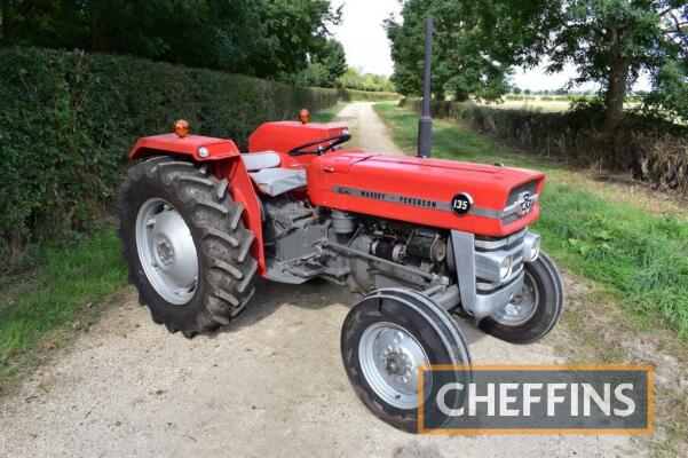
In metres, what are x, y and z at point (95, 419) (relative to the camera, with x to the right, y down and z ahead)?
(-1.31, 1.00, 2.51)

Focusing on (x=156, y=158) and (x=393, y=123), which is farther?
(x=393, y=123)

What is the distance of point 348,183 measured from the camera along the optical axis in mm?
3023

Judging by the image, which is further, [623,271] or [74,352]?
[623,271]

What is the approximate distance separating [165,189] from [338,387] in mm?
1688

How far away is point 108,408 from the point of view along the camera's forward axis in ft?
8.53

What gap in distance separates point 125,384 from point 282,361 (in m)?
0.92

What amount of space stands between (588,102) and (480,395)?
1046cm

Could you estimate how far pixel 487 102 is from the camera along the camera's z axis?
21297 mm

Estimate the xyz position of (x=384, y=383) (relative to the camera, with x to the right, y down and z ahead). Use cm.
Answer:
(21, 82, 255)

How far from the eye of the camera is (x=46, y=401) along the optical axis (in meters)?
2.65

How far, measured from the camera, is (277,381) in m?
2.82

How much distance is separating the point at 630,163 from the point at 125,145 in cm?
873

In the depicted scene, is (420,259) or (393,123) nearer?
(420,259)

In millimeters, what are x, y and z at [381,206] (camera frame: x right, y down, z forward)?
(227, -134, 2875)

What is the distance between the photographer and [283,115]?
15594 millimetres

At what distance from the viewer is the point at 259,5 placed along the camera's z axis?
1252 cm

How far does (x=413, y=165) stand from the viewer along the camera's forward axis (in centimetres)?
297

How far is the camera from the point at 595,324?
11.6 feet

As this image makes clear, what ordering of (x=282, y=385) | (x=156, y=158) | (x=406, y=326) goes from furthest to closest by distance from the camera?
(x=156, y=158)
(x=282, y=385)
(x=406, y=326)

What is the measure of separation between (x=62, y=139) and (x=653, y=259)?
19.1 ft

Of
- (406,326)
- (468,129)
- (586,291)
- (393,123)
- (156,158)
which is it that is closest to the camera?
(406,326)

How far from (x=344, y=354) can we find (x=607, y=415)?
1475mm
